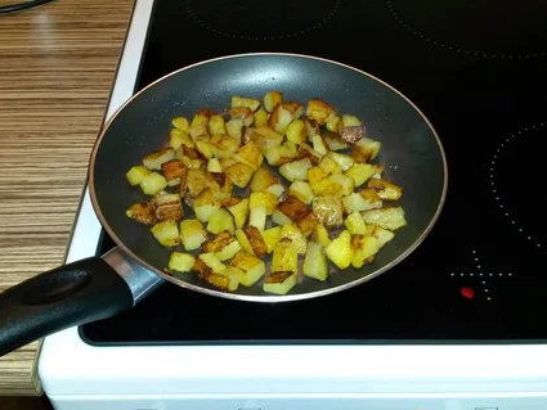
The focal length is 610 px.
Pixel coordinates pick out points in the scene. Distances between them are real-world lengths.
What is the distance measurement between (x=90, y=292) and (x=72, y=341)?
2.1 inches

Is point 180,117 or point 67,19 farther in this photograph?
point 67,19

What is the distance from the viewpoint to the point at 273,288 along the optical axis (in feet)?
1.60

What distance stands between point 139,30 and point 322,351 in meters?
0.47

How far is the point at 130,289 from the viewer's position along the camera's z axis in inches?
17.4

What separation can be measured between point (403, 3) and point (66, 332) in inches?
23.3

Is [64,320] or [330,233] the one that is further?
[330,233]

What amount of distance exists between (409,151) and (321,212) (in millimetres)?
125

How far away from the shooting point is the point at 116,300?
17.0 inches

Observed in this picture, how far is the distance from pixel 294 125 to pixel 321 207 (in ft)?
0.37

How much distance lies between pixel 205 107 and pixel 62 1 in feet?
0.94

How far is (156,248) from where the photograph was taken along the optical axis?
541mm

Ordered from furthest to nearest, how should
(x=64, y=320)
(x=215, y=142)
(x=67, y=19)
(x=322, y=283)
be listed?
(x=67, y=19) → (x=215, y=142) → (x=322, y=283) → (x=64, y=320)

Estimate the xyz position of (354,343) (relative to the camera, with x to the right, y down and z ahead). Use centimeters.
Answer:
(6, 10, 45)

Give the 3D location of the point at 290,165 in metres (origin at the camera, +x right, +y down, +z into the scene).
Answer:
(0.02, -0.04, 0.60)

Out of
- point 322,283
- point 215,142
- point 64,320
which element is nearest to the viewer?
point 64,320

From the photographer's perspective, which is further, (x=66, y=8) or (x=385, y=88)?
(x=66, y=8)

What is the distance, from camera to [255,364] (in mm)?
440

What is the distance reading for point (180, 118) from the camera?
2.08 feet

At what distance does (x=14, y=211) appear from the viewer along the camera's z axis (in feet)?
1.77

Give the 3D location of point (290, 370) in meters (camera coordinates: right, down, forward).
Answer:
(0.01, 0.12, 0.44)

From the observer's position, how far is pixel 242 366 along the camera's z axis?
44cm

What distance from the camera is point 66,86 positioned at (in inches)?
26.1
